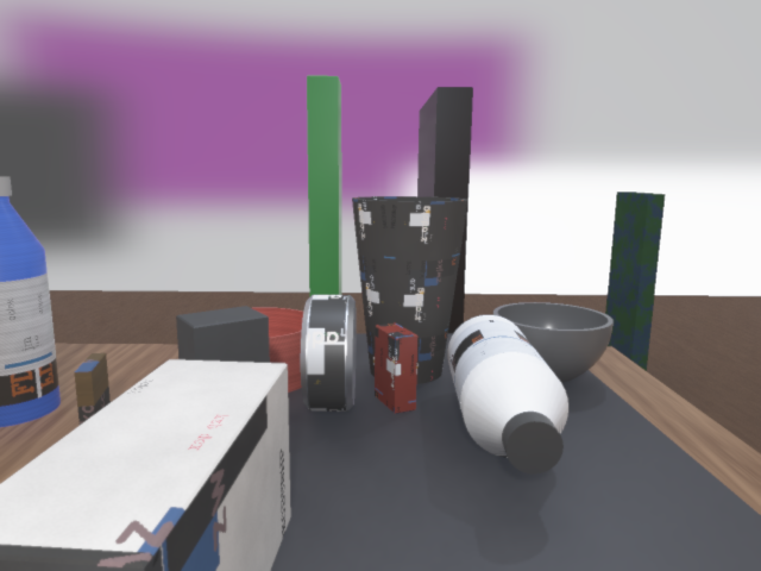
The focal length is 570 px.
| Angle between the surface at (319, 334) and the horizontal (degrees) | 56 |
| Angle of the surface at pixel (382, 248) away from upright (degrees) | 6 |
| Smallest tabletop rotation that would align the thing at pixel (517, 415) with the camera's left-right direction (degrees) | 88 |
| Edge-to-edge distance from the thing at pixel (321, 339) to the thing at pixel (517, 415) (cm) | 7.1 |
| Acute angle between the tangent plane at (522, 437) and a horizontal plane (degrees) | 90 |
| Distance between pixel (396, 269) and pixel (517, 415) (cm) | 17.2 |
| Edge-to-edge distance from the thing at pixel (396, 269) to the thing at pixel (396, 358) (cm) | 1.4 |
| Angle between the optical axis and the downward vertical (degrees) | 79 |
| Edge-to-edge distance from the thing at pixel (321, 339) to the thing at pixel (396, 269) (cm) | 2.1 |
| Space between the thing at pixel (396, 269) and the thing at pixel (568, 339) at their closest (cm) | 3.8 |
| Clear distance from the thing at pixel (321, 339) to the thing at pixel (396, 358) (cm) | 1.5 |
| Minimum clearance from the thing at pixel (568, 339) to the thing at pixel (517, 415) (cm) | 0.6 |
